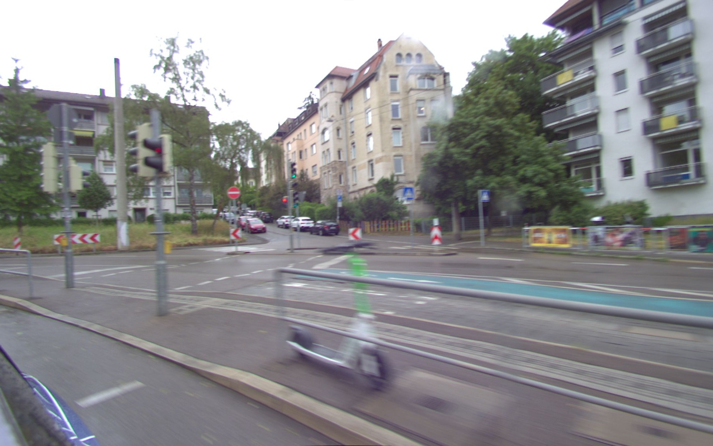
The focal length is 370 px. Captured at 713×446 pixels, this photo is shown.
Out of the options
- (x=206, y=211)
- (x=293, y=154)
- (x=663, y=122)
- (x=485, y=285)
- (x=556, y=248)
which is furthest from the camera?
(x=293, y=154)

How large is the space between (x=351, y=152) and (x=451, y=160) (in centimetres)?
2843

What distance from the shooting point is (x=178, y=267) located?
45.5 ft

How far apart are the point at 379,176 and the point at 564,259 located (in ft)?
101

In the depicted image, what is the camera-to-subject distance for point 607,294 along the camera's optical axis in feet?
24.5

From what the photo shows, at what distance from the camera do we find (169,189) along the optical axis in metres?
46.4

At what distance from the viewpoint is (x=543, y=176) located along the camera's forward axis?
20.7 metres

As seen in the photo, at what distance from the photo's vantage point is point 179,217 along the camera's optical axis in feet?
139

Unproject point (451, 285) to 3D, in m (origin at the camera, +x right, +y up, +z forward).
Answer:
(2.40, -1.48, 8.89)

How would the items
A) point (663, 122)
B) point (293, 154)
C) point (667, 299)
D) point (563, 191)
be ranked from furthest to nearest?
point (293, 154), point (663, 122), point (563, 191), point (667, 299)

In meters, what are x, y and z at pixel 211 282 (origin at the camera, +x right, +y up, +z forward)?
(-3.73, -1.58, 9.91)

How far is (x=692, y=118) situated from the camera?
23.2m

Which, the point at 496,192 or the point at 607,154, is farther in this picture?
the point at 607,154

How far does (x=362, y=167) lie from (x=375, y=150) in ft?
12.0

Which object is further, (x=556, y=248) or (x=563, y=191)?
(x=563, y=191)

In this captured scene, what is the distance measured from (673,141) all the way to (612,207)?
6.07 metres

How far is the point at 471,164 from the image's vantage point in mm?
22332

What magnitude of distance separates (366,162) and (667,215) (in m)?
29.9

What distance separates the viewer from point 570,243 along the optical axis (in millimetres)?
15508

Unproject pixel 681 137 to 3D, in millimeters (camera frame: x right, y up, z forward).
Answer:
(21446, 5296, 24030)

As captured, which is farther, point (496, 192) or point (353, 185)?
point (353, 185)

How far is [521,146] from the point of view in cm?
2172

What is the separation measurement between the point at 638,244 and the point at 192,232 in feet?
95.4
